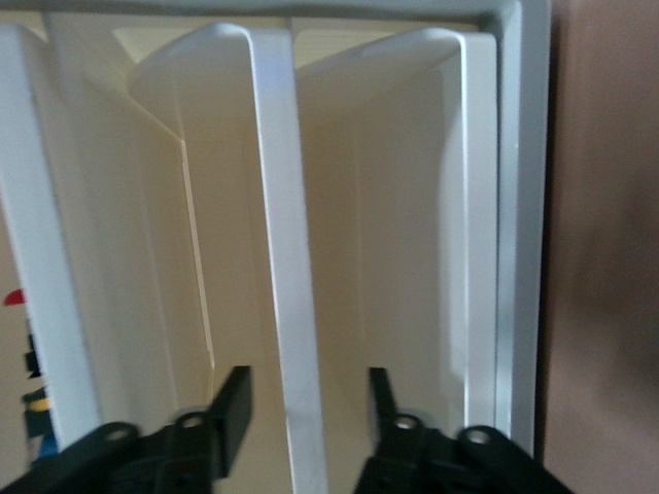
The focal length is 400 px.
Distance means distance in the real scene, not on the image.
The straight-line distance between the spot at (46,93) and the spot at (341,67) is 9.4 cm.
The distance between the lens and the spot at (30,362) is 14.3 cm.
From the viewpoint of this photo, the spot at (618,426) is 11.8 cm away.
